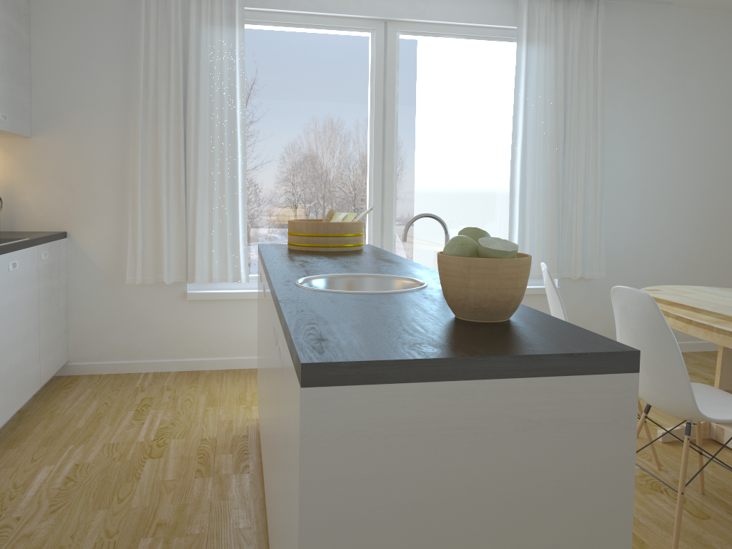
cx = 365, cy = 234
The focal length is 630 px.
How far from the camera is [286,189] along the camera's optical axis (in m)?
4.47

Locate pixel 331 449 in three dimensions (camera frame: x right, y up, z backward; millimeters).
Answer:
(-56, -348, -1021)

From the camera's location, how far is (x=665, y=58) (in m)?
4.89

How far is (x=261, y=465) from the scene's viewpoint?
9.30 feet

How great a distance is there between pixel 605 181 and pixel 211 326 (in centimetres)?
312

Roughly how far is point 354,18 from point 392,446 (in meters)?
3.90

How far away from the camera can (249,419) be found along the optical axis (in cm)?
340

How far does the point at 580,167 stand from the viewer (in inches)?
186

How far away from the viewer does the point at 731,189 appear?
200 inches

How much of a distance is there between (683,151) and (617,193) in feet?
2.14

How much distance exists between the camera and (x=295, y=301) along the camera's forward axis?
1.58m

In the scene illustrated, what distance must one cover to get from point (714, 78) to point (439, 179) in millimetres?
2361

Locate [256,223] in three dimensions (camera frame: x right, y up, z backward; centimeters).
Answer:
(-77, 8, -445)

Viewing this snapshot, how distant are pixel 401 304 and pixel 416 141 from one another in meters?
3.20

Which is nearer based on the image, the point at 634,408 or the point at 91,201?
the point at 634,408

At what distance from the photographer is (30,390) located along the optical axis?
3.41 m

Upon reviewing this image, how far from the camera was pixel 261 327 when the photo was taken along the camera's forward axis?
8.92 ft

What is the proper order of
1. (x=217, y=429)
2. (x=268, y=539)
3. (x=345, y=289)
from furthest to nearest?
(x=217, y=429) → (x=268, y=539) → (x=345, y=289)

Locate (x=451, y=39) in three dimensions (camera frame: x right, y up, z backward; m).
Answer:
(0.63, 1.43, -4.64)

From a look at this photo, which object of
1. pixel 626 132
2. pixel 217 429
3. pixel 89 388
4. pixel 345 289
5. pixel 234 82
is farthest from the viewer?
pixel 626 132

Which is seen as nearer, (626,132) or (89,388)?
(89,388)

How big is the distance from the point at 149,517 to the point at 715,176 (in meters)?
4.73

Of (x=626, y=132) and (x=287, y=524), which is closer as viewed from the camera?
(x=287, y=524)
